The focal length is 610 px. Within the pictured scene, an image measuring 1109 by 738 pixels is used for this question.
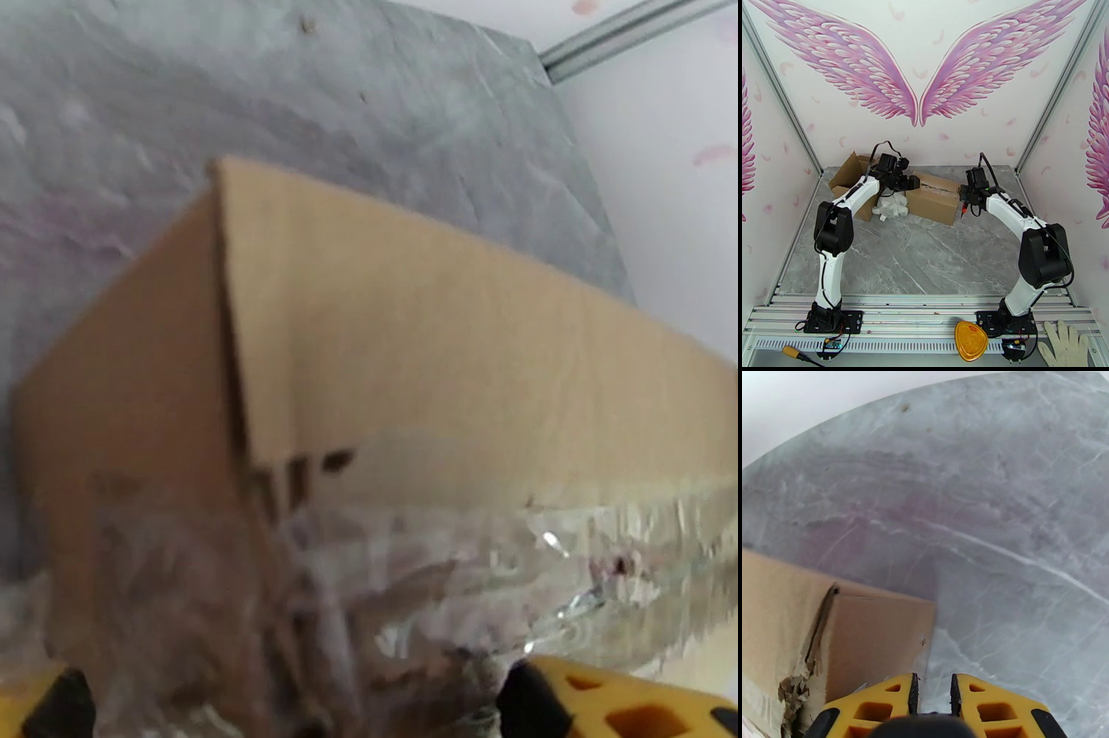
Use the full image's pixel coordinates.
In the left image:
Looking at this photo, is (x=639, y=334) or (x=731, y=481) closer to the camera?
(x=639, y=334)

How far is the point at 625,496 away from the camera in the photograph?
0.444ft

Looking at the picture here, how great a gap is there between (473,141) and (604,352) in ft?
1.073

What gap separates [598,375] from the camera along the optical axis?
13.6 cm

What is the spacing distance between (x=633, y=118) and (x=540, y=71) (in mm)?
123

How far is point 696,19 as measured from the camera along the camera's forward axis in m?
0.490

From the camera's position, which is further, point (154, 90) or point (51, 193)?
point (154, 90)

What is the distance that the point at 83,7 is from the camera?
0.754 ft

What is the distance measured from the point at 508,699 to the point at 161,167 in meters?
0.241

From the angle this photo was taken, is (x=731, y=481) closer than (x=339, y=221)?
No

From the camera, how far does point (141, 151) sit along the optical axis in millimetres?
241

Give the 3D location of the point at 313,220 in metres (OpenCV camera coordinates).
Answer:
(-0.008, -0.023, 0.091)

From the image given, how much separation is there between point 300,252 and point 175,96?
21.9 cm

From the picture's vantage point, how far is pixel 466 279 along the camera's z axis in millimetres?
111

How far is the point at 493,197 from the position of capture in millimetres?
421

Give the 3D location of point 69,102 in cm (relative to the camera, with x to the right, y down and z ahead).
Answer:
(-12.6, -11.7, 22.0)

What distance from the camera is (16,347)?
193 millimetres
